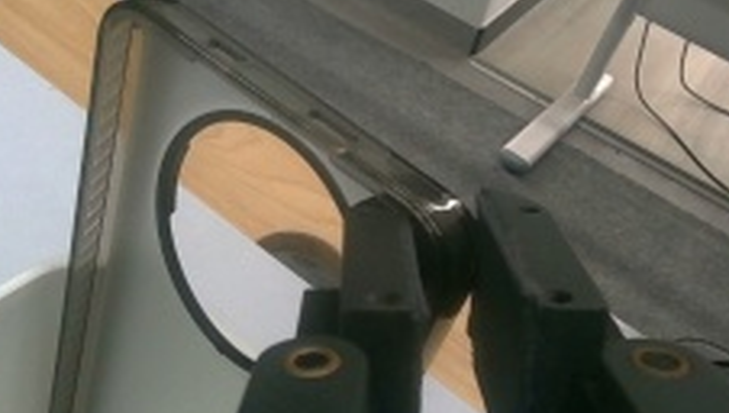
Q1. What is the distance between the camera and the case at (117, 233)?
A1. 158 mm

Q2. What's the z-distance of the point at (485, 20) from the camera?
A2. 1706 mm

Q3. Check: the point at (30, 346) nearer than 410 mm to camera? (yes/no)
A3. Yes

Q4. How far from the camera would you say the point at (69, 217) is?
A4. 292 mm

